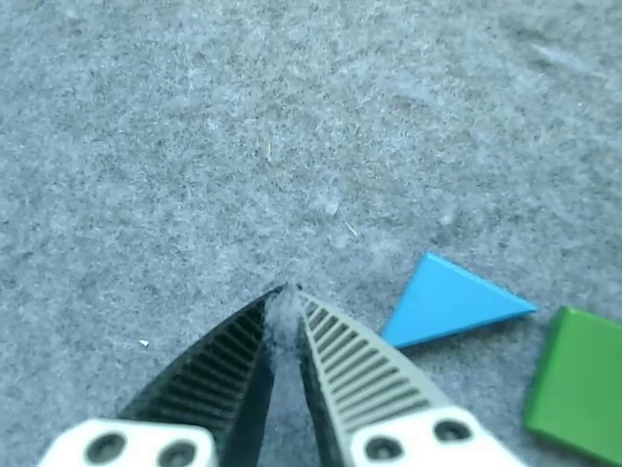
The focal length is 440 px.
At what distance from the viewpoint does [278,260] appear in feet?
0.482

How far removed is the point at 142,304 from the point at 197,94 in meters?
0.079

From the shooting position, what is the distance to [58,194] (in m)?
0.169

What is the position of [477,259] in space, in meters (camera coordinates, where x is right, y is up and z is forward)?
(0.051, -0.007, 0.135)

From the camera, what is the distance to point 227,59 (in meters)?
0.164

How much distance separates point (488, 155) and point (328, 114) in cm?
5.4

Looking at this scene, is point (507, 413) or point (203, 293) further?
point (203, 293)

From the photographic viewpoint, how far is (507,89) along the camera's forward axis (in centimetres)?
14.1

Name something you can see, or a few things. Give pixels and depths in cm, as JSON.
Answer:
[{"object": "blue triangle", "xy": [447, 306], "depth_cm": 12.5}]

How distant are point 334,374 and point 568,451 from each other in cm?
7.7

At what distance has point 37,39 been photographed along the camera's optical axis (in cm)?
18.3

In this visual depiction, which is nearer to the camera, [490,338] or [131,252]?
[490,338]

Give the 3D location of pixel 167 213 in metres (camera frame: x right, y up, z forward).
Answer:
(-0.051, 0.008, 0.158)

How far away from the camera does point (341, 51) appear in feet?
0.507

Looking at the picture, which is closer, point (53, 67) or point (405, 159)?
point (405, 159)

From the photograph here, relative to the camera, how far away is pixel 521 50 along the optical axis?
0.142 metres

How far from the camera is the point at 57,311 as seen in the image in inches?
6.30

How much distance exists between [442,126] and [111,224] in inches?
4.79
